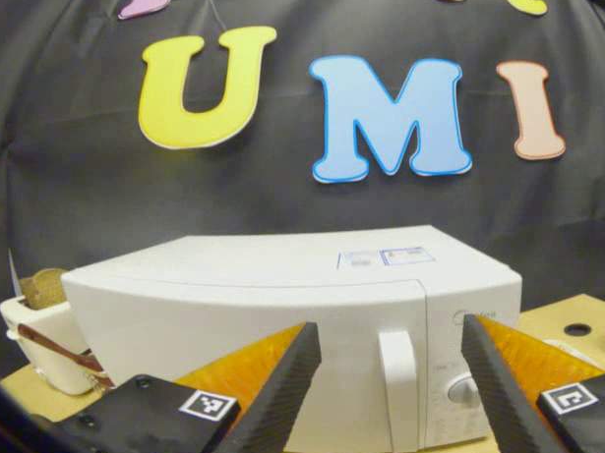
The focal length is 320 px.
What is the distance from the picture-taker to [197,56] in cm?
65.3

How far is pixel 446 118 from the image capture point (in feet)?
2.17

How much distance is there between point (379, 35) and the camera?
63.8 cm

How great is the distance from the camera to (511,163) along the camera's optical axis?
2.111ft

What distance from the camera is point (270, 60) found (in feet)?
2.15

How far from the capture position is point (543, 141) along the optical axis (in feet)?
2.03

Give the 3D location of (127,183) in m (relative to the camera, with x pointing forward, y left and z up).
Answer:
(0.685, 0.440, 0.098)

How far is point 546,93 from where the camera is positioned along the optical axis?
61.2 centimetres

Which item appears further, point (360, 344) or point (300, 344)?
point (360, 344)

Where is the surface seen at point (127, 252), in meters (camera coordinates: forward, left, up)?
(0.695, 0.441, -0.086)

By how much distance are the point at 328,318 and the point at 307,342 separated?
0.234ft

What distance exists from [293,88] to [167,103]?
314 millimetres

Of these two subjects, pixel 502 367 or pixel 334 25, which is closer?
pixel 502 367

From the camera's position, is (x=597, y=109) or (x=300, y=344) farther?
(x=597, y=109)

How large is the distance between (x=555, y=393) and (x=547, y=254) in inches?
30.57

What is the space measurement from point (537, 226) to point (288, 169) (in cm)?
63.4

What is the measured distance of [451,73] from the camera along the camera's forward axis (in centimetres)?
63.6

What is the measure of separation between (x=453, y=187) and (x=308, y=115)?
1.296ft

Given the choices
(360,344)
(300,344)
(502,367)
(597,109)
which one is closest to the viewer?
(502,367)

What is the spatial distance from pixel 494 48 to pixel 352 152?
0.55 metres

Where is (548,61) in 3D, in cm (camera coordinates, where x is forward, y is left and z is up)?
(60.2, -71.8, 56.1)

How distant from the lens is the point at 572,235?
602 mm

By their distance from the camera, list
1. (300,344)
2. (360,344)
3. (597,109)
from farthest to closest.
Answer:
1. (597,109)
2. (360,344)
3. (300,344)
